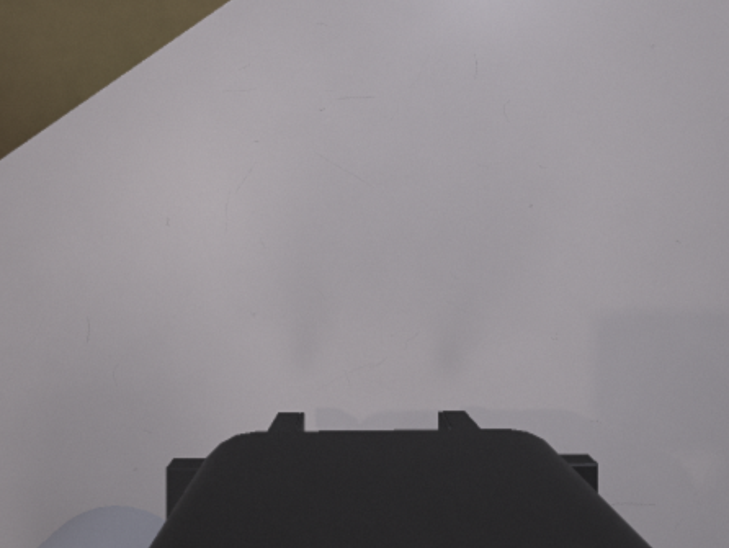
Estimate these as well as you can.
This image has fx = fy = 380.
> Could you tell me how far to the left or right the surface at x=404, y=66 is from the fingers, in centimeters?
Right: 1.8 centimeters
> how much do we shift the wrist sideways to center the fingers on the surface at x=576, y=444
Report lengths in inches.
Right: 3.8 inches
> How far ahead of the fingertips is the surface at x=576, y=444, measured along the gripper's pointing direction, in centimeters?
1.7 centimeters
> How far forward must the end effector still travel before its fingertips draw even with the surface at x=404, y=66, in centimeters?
2.4 centimeters
